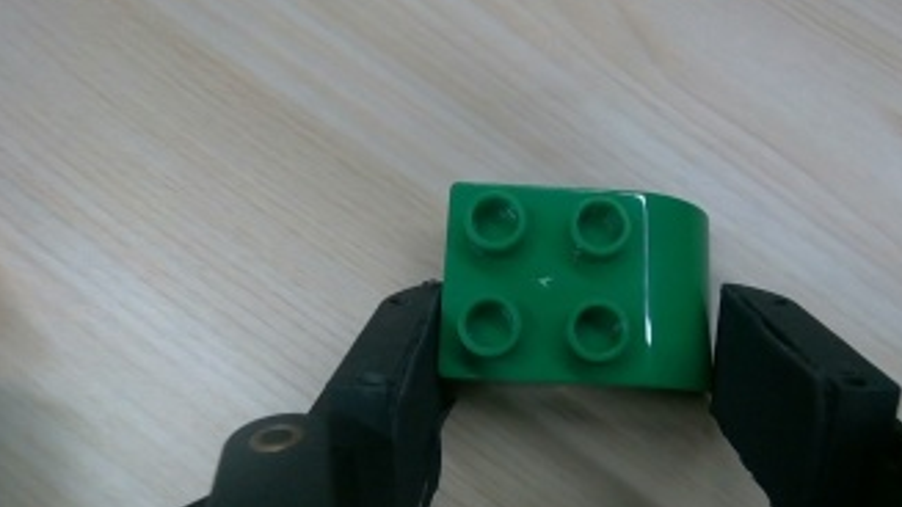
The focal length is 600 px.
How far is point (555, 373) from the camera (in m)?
0.084
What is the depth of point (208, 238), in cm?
11.5
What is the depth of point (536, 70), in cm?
12.5
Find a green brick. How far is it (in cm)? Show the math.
Location: (575, 263)
Edges: (446, 280), (707, 293)
Span in the image = √((707 − 446)² + (293 − 280)²) = 261 px
Actual span ≈ 3.9 cm
Distance = focal length × actual span / span in the image = 600 × 3.9 / 261 = 9.0 cm
